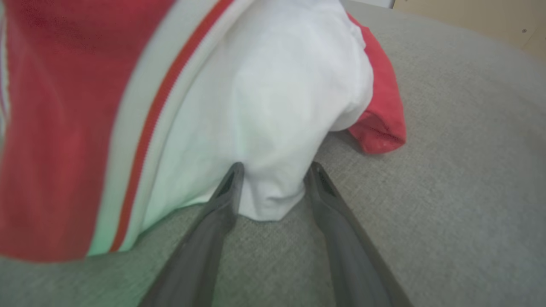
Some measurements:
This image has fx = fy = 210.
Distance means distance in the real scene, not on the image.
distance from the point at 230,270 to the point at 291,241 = 0.027 m
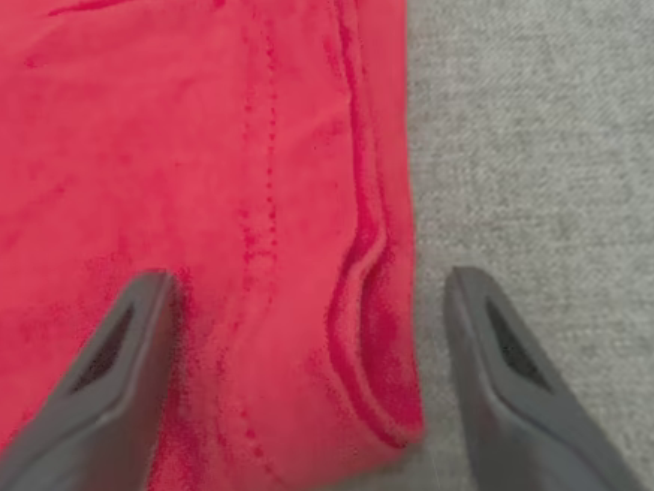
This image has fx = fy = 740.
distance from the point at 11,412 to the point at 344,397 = 0.048 m
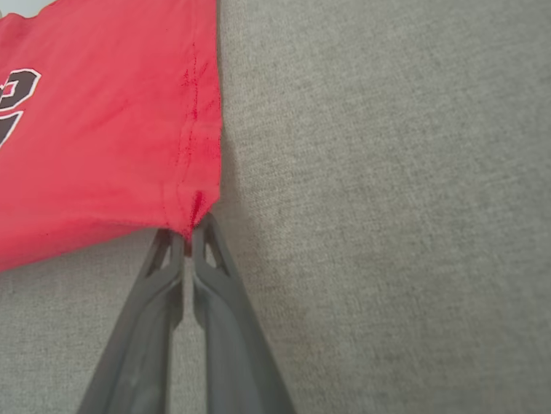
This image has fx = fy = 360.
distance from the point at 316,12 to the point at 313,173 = 0.091 m
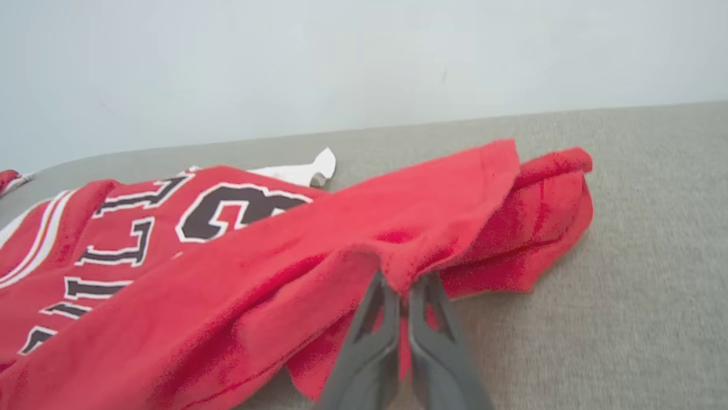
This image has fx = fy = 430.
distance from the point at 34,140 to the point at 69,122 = 0.124 m
